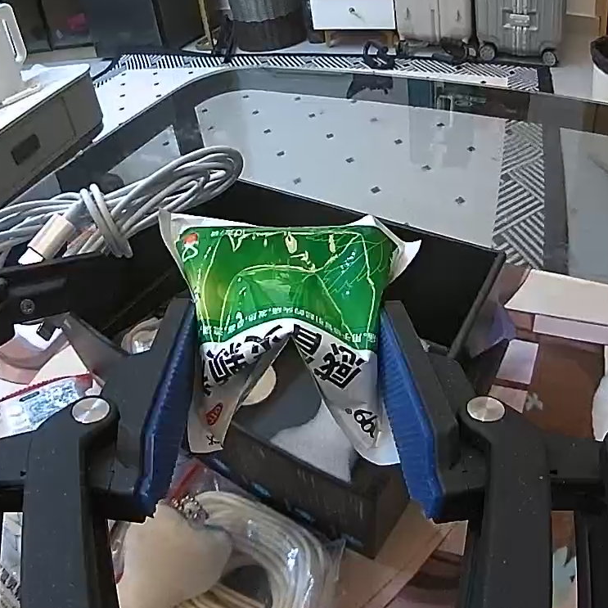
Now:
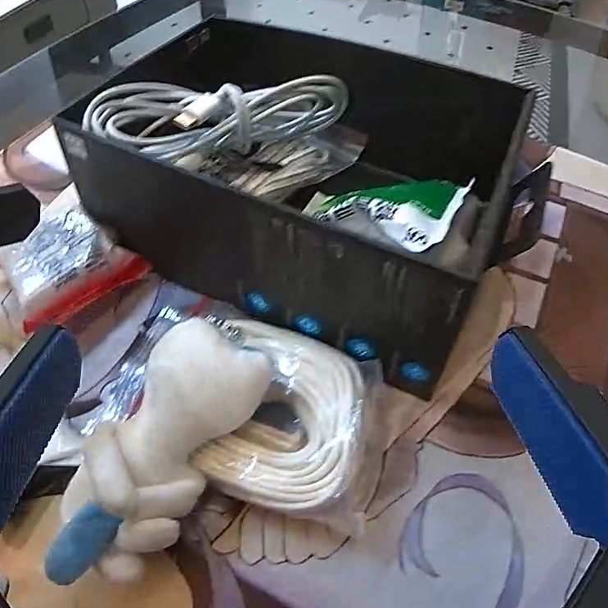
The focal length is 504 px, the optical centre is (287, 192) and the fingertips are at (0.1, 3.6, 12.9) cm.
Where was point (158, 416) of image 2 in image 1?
[138, 582]
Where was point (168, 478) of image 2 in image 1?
out of view
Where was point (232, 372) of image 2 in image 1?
[195, 548]
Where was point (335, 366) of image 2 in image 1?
[291, 541]
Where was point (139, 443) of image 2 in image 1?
[128, 601]
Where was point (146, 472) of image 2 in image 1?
out of view
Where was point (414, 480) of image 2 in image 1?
out of view
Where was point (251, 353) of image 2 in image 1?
[212, 531]
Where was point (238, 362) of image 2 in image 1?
[200, 540]
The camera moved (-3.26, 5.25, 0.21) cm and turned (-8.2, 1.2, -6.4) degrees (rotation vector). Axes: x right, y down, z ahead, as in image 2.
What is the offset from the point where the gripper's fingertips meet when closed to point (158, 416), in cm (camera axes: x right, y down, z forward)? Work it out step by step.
Same point in image 1: (138, 582)
Lens distortion: too large to triangulate
Depth by eye ≈ 13.9 cm
Right of the camera ≈ -3.9 cm
Down from the camera ≈ 6.8 cm
From the fingertips = (right, down, depth) - fingertips = (-3.9, 6.8, 13.9) - (0.1, 3.6, 12.9) = (-4.0, 3.2, 1.0) cm
If I closed now, would that point be between the fingertips? no
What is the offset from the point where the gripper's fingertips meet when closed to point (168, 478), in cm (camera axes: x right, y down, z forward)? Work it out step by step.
Same point in image 1: out of view, so can't triangulate
Depth by eye ≈ 13.0 cm
Right of the camera ≈ -3.5 cm
Down from the camera ≈ 8.5 cm
From the fingertips = (right, down, depth) - fingertips = (-3.5, 8.5, 13.0) - (0.1, 3.6, 12.9) = (-3.6, 4.9, 0.1) cm
If I closed now, would that point be between the fingertips? no
